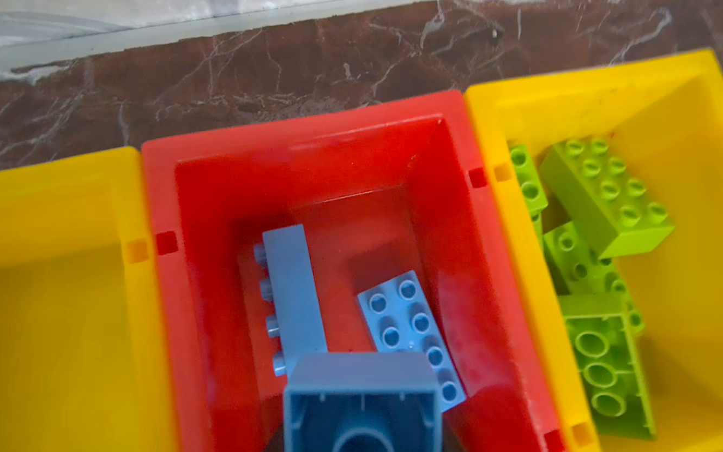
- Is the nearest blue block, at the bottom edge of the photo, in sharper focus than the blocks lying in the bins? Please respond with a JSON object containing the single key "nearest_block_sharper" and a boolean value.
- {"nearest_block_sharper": false}
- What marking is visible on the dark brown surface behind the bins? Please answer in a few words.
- Pale, marble-like veins
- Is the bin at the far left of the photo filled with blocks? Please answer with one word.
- No
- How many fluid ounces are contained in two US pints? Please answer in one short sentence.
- Two US pints contain 32 US fluid ounces.
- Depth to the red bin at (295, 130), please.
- 0.134m.
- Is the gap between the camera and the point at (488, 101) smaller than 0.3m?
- Yes.
